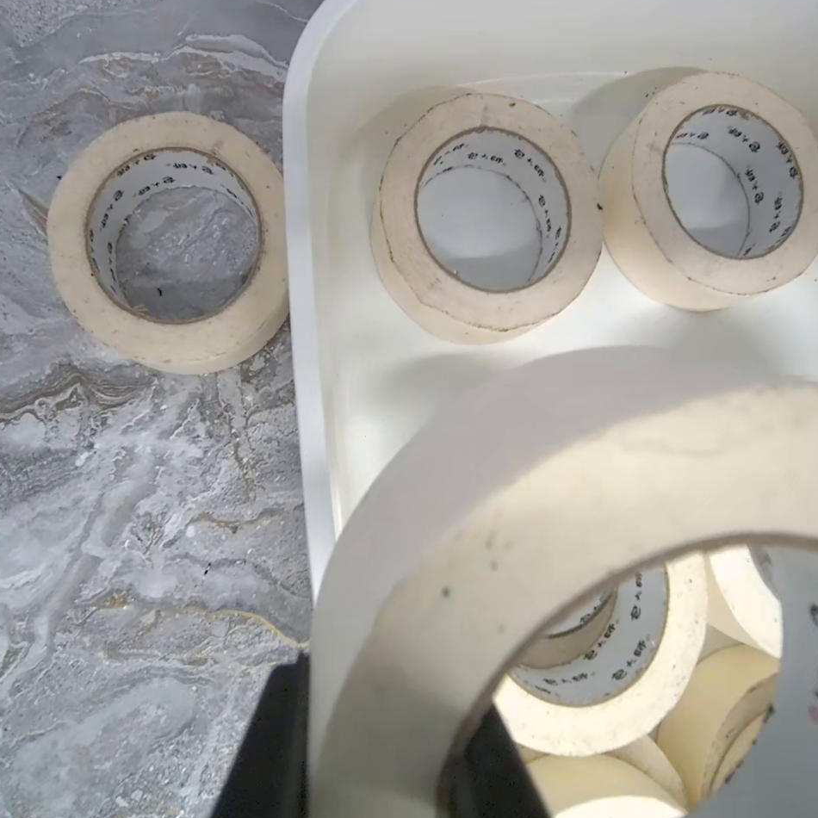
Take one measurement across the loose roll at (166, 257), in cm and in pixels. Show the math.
Physical size: about 11.6 cm
Edge pixels: (161, 114), (170, 371)
Apparent size = sqrt((170 - 161)^2 + (371 - 114)^2) = 257 px
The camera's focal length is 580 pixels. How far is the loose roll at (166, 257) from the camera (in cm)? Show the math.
Distance from the camera = focal length * physical size / apparent size = 580 * 11.6 / 257 = 26.2 cm
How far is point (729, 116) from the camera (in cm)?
31.4
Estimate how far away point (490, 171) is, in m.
0.326
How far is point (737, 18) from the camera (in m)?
0.295
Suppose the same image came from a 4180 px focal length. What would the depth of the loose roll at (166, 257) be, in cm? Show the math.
Distance from the camera = focal length * physical size / apparent size = 4180 * 11.6 / 257 = 188.7 cm
